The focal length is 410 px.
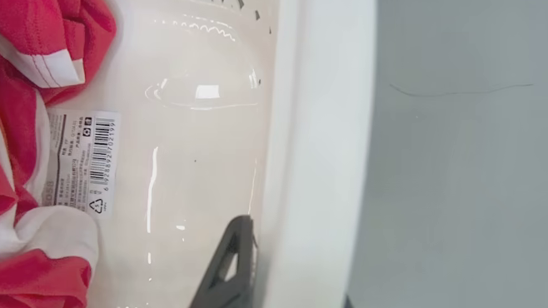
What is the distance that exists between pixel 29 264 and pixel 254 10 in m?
0.143

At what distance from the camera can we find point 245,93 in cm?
20.3

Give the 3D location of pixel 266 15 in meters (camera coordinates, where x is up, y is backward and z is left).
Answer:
(0.059, -0.175, 0.003)

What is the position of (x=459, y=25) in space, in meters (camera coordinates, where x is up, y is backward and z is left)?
(0.062, -0.201, -0.090)

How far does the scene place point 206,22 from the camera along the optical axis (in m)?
0.202

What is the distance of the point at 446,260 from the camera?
0.657 ft

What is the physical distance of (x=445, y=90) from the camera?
0.662ft

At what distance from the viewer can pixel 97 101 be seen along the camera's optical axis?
204 mm

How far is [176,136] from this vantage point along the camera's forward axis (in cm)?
20.4

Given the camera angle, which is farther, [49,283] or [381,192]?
[381,192]

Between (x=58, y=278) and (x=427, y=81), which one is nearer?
(x=58, y=278)

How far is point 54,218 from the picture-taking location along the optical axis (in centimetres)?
18.0

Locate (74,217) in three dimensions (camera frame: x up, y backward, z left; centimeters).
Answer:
(-3.0, -18.7, 9.2)

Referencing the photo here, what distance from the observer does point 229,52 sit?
0.666ft

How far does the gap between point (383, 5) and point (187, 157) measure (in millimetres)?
124

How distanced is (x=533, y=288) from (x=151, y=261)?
0.181m

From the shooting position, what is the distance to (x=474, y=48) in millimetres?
200

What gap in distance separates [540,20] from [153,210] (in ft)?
0.677

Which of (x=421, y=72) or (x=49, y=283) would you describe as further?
(x=421, y=72)

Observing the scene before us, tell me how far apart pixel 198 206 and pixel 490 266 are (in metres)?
0.142

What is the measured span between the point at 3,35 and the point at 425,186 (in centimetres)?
20.5
